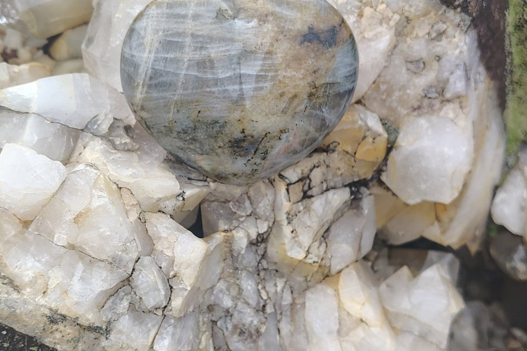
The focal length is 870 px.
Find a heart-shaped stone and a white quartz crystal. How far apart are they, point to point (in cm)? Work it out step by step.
Heart-shaped stone: at (239, 78), depth ≈ 22.3 cm
White quartz crystal: at (64, 99), depth ≈ 24.8 cm
Difference across the image ≈ 5.1 cm
Depth difference = 24.8 − 22.3 = 2.5 cm
Total distance = √(difference across the image² + depth difference²) = √(5.1² + 2.5²) = 5.7 cm
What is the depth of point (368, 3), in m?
0.26
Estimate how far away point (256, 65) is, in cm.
22.3
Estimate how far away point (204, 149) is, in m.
0.23
